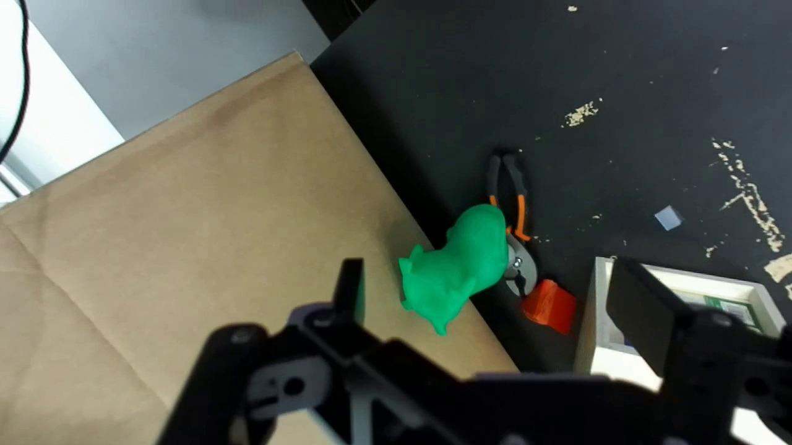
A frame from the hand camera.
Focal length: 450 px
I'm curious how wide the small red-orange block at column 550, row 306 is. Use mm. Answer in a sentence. The small red-orange block at column 550, row 306 is approximately 57 millimeters in width.
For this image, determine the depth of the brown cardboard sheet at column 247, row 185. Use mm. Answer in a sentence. The brown cardboard sheet at column 247, row 185 is at a depth of 389 millimeters.
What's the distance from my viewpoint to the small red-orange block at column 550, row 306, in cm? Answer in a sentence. Relative to the camera, the small red-orange block at column 550, row 306 sits at a depth of 48.2 centimeters.
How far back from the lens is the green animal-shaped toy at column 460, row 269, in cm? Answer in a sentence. The z-distance from the camera to the green animal-shaped toy at column 460, row 269 is 42.6 centimeters.
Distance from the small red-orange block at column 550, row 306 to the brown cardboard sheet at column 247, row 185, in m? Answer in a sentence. A straight line from the brown cardboard sheet at column 247, row 185 to the small red-orange block at column 550, row 306 would be 0.328 meters long.
